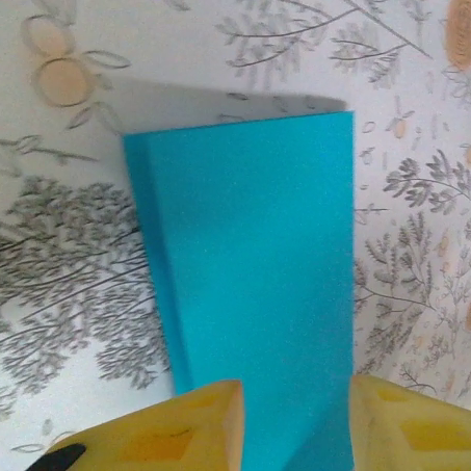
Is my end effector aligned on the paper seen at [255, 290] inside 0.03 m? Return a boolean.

True

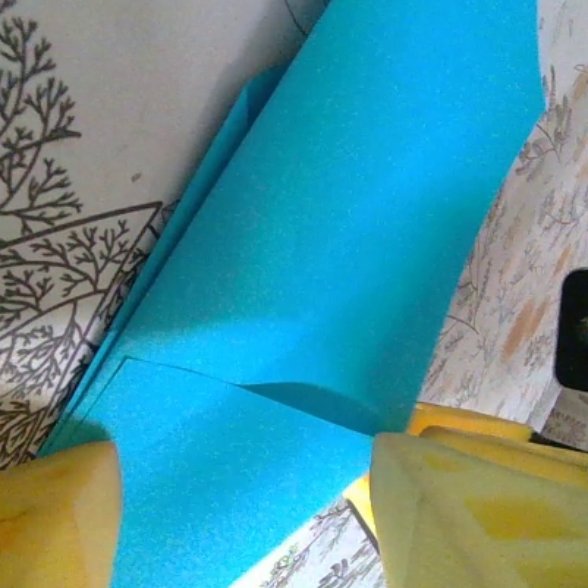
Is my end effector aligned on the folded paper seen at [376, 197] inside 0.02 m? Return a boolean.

False

